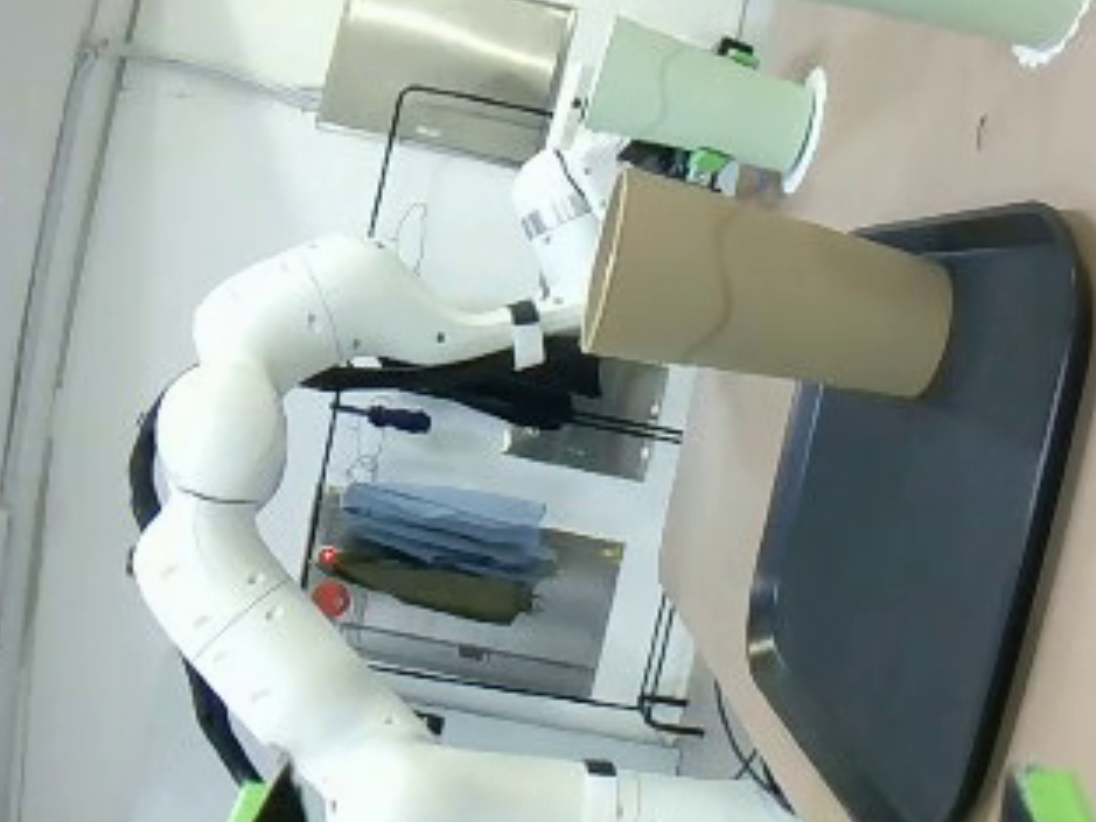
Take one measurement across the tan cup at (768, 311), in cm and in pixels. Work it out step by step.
True span ≈ 6.8 cm
Edges: (759, 370), (784, 219)
Span in the image = √((784 − 759)² + (370 − 219)²) = 153 px
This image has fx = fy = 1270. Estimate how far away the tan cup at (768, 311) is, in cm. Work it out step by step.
Depth = focal length × true span ÷ span in the image = 1270 × 6.8 ÷ 153 = 56.4 cm
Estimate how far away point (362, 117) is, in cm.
419.7
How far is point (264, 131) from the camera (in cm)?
416.2
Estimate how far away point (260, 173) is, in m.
4.167
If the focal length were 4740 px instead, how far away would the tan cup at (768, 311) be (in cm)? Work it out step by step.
Depth = focal length × true span ÷ span in the image = 4740 × 6.8 ÷ 153 = 210.7 cm
